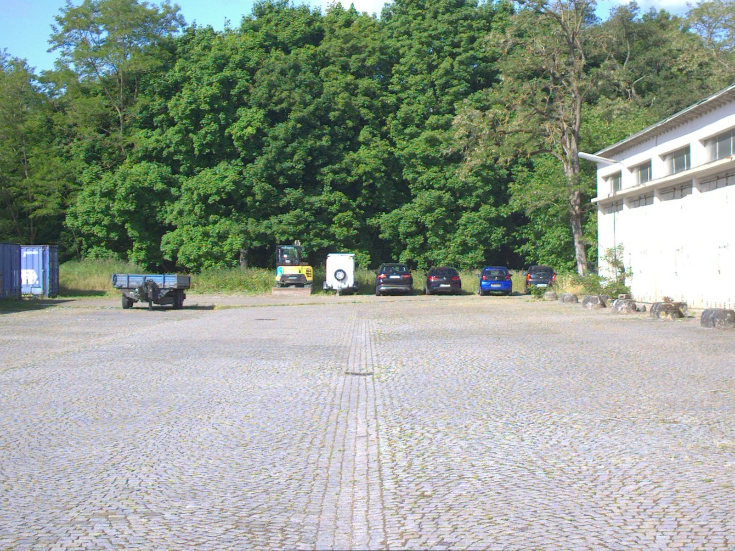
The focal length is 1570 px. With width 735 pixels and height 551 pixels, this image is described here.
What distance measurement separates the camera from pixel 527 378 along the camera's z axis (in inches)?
852

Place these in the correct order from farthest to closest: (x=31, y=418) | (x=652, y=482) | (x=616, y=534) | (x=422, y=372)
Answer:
(x=422, y=372) → (x=31, y=418) → (x=652, y=482) → (x=616, y=534)

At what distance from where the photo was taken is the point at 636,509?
969 centimetres

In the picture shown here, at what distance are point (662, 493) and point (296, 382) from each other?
42.4ft

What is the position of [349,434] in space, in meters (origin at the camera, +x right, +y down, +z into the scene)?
(-0.17, 1.52, 15.17)

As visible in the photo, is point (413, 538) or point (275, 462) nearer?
point (413, 538)

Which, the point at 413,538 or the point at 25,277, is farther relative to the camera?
the point at 25,277

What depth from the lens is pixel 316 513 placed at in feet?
33.3

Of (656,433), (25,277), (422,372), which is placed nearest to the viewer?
(656,433)

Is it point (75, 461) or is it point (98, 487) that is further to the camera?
point (75, 461)

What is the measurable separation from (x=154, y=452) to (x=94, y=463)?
0.93m

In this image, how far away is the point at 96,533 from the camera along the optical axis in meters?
9.37

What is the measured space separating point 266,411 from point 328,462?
500 cm

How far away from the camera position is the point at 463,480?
11.4m

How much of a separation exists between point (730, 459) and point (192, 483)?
400 centimetres

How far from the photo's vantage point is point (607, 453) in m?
12.5

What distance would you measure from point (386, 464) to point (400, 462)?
4.8 inches

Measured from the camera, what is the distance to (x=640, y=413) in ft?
51.8

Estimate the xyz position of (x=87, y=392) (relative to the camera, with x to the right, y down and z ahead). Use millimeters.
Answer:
(-3675, 1532, 20713)

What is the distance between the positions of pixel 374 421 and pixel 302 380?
644cm

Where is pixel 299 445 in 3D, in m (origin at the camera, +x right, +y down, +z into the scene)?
(-0.61, 1.51, 14.09)

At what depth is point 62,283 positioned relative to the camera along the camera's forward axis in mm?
77253

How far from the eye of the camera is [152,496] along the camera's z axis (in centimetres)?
1090
